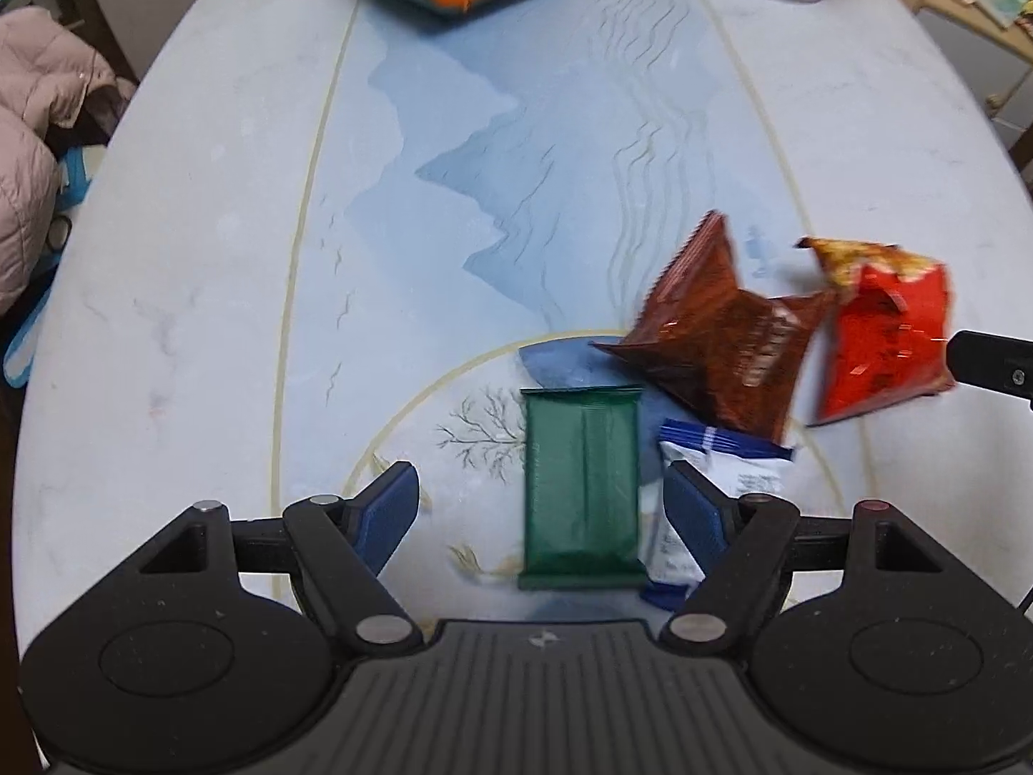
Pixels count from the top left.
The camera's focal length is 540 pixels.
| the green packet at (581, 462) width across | 1.9 inches. |
